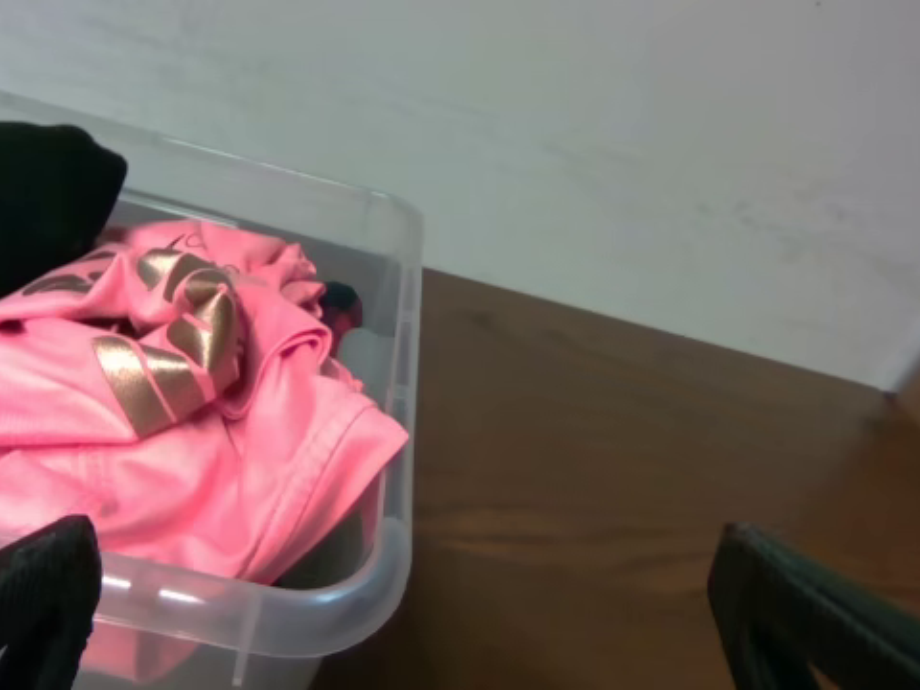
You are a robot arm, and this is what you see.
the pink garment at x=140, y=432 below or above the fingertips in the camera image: Above.
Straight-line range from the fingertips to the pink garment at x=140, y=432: 9.2 cm.
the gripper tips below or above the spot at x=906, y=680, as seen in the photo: Above.
